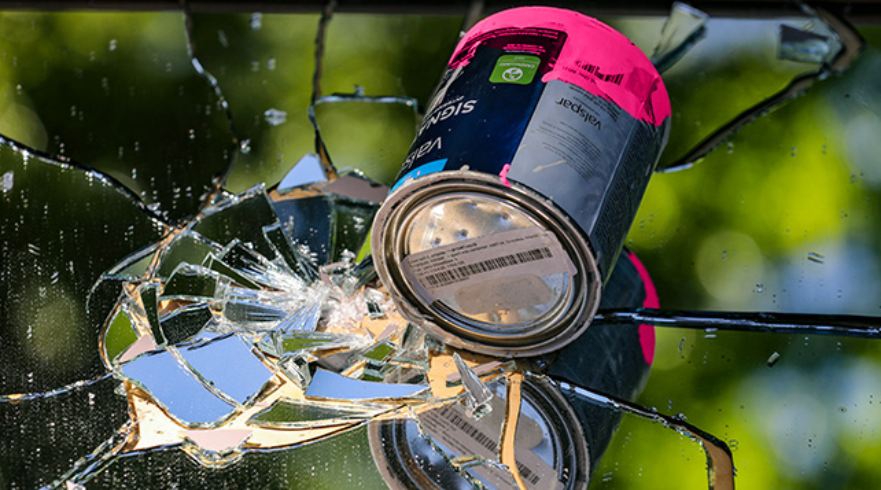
Looking at this photo, what's the depth of the metal paint can at column 523, row 183?
[A] 909 mm [B] 567 mm
B
Looking at this photo, what's the depth of the glass splinter at column 474, row 390?
[A] 221 mm [B] 1003 mm [C] 366 mm [D] 606 mm
D
Looking at this photo, what's the depth of the can rim at column 470, row 327?
[A] 620 mm [B] 1007 mm
A
Looking at this photo, what's the depth of pixel column 243, row 120?
[A] 1282 mm [B] 724 mm [C] 408 mm [D] 2272 mm
B
Looking at this photo, what's the depth of pixel column 113, row 299?
[A] 1060 mm [B] 644 mm
B
